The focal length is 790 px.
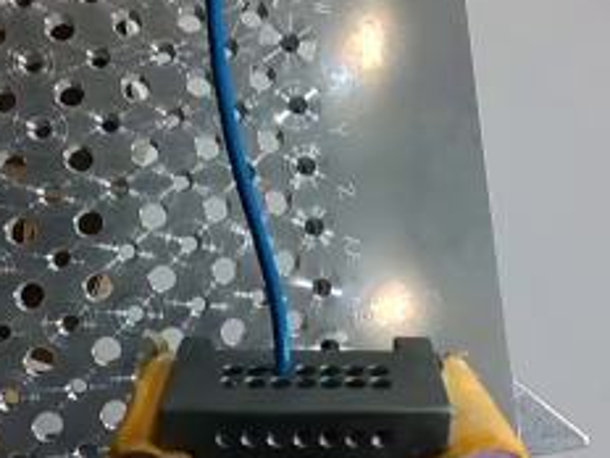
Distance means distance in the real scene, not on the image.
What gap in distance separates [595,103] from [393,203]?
89 millimetres

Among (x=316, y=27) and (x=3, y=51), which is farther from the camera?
(x=316, y=27)

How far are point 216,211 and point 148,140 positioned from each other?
0.030 metres

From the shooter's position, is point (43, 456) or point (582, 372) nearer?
point (43, 456)

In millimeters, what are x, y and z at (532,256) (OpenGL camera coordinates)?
(82, -10, -285)

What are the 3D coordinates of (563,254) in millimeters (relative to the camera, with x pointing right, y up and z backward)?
(93, -9, -288)

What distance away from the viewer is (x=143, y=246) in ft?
0.808

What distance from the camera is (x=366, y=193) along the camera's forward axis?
262 millimetres

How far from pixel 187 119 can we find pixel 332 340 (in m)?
0.085

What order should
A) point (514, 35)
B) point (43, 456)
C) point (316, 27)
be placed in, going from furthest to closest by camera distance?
point (514, 35)
point (316, 27)
point (43, 456)

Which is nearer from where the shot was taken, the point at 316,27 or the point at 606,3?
the point at 316,27

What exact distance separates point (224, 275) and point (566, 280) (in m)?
0.126

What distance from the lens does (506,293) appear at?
0.929 feet

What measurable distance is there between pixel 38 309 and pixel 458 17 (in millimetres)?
167

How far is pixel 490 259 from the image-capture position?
0.269 m

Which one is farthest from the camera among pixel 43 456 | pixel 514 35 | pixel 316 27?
pixel 514 35

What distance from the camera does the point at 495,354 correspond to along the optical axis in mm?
267

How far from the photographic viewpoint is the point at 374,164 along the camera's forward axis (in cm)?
26.3

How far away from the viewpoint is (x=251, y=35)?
257mm

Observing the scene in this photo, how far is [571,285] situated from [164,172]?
15.1cm

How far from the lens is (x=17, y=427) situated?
23.5 cm

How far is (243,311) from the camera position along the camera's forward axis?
0.251m

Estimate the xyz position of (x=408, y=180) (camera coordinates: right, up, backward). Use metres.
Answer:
(0.035, 0.016, -0.265)
